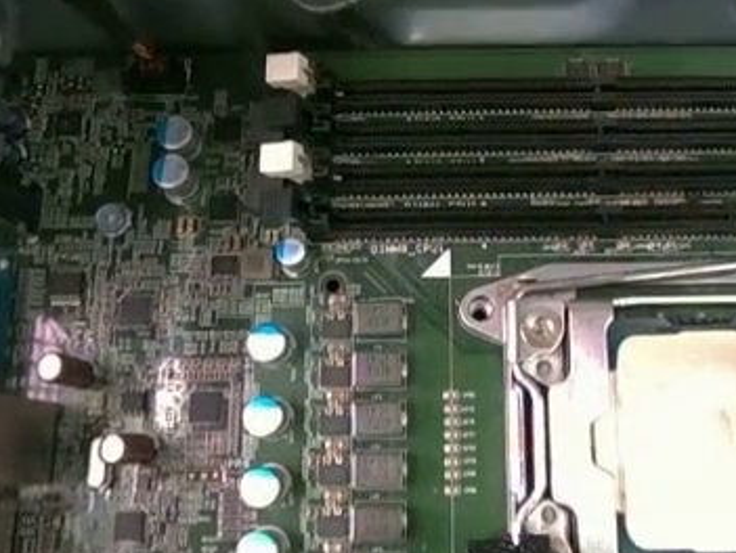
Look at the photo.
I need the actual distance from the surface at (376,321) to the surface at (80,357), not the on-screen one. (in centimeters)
6.4 centimetres

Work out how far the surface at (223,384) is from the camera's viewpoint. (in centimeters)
18.2 centimetres

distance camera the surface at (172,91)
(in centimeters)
19.8 centimetres

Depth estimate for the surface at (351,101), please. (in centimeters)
18.8 centimetres

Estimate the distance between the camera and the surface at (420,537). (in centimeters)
17.1 centimetres

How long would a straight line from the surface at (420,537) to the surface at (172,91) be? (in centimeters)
11.5 centimetres

